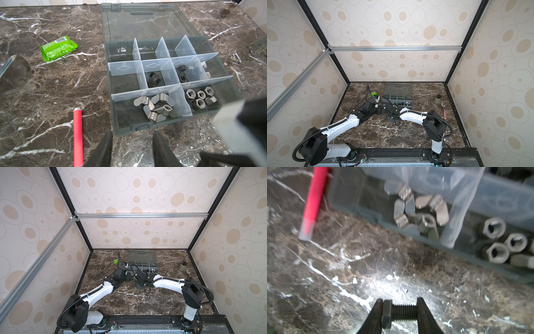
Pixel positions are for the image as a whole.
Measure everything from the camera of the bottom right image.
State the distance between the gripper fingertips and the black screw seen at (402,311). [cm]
0.7 centimetres
